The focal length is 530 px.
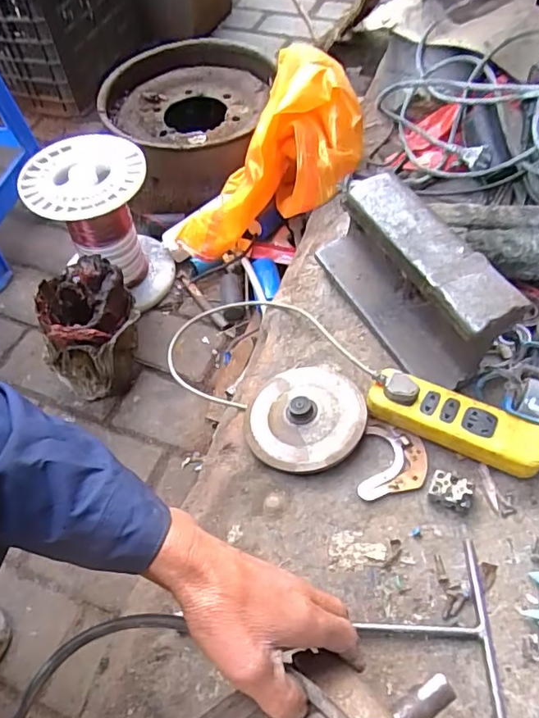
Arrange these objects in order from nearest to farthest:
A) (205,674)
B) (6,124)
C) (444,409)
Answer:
(205,674)
(444,409)
(6,124)

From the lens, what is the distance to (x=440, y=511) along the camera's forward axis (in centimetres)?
57.2

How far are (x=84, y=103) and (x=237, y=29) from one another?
1.921 ft

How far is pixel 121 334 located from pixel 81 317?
70 millimetres

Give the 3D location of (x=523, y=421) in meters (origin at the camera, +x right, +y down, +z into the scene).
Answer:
(0.273, 0.070, 0.588)

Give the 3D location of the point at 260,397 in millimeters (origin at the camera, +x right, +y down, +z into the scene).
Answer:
(-13, 50, 670)

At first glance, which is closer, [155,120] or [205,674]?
[205,674]

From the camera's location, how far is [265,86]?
1.209 metres

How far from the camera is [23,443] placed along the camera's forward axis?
11.56 inches

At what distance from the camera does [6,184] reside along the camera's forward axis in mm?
1022

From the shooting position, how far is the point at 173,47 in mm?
1273

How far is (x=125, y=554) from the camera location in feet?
0.992

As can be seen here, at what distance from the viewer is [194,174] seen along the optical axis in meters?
1.083

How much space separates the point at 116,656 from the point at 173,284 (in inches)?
27.18

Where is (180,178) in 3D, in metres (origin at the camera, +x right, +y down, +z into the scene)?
(-0.182, -0.362, 1.092)

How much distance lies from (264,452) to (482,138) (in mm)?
589

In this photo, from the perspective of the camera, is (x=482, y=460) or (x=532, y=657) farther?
(x=482, y=460)

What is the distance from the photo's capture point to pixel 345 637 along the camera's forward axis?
0.349 meters

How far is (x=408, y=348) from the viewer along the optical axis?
0.694 m

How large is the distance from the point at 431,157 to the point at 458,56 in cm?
15.3

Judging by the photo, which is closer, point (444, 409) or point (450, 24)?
point (444, 409)

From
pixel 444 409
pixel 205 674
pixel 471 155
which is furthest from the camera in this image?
pixel 471 155

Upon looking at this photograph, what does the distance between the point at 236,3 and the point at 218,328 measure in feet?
4.507
